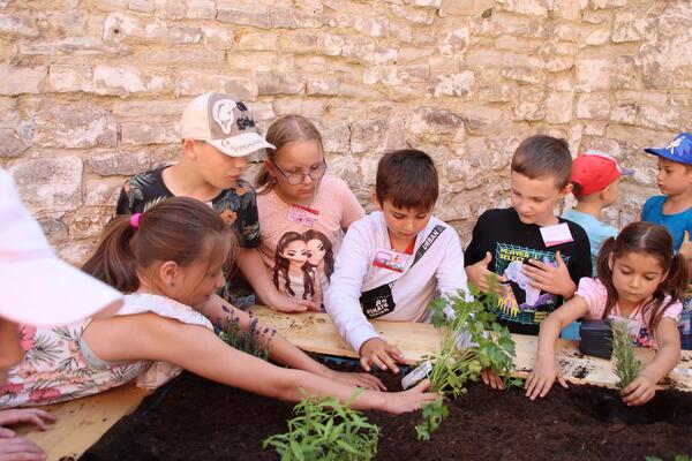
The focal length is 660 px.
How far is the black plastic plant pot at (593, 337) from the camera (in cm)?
276.8
